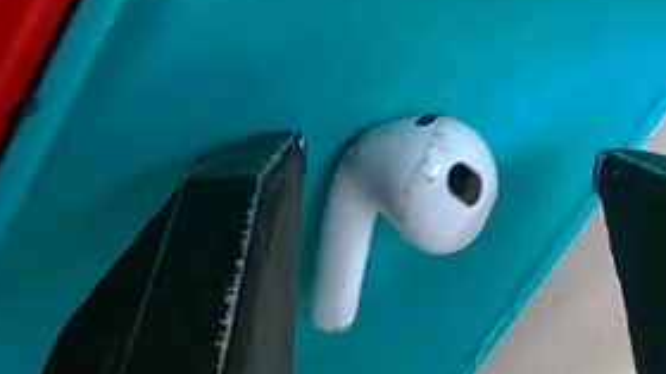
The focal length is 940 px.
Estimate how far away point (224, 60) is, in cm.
9.7
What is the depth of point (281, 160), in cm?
8.7
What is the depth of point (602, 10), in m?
0.11
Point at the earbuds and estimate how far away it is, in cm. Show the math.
Pixel: (419, 196)
Endpoints: (317, 257), (486, 141)
Size in the image = sqrt((486 - 317)^2 + (257 - 141)^2) = 205 px
Actual size ≈ 2.4 cm
Distance from the camera = focal length * actual size / size in the image = 940 * 2.4 / 205 = 11.0 cm
